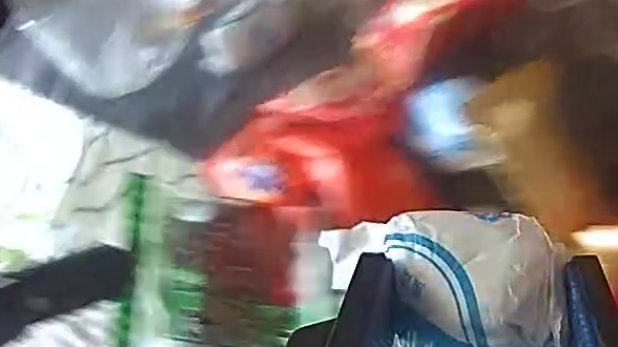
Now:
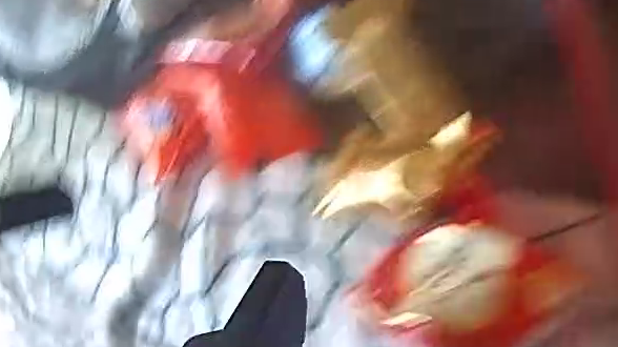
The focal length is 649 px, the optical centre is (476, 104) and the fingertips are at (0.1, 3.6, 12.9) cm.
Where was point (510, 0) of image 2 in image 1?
out of view
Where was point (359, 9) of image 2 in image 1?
[502, 89]
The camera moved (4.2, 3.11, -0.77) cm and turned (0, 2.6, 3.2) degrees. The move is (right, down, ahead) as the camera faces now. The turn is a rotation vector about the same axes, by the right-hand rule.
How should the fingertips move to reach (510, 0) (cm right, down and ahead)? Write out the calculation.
Match in image 1: out of view, so can't triangulate
Depth by eye: about 27.7 cm
Right of the camera = (x - centre x) * depth / focal length = (510 - 476) * 27.7 / 649 = 1.5 cm
Down from the camera = (y - centre y) * depth / focal length = (0 - 104) * 27.7 / 649 = -4.4 cm
Offset = (right, down, depth) - fingertips = (1.5, -4.4, 27.7) - (0.1, 3.6, 12.9) = (1.4, -8.0, 14.8) cm
Would the fingertips close on that exact spot? no
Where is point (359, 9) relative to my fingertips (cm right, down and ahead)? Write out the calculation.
Match in image 1: (502, 89)
Lens distortion: small
Without the rotation = (502, 89) rotated by (0, -2.6, -3.2) degrees = (472, 88)
Parallax in x = 472 - 359 = 113 px
Pixels from centre = 472 - 476 = -4 px
Depth = (focal length * move right - pixels from centre * move ahead) / parallax = (649 * 4.2 - (-4) * (-0.77)) / 113 = (2725.8 - 3.08) / 113 = 2722.72 / 113 = 24.1 cm
Right of the camera = (x - centre x) * depth / focal length = (359 - 476) * 24.1 / 649 = -4.3 cm
Down from the camera = (y - centre y) * depth / focal length = (9 - 104) * 24.1 / 649 = -3.5 cm
Offset = (right, down, depth) - fingertips = (-4.3, -3.5, 24.1) - (0.1, 3.6, 12.9) = (-4.4, -7.1, 11.2) cm
Would the fingertips close on that exact spot? no
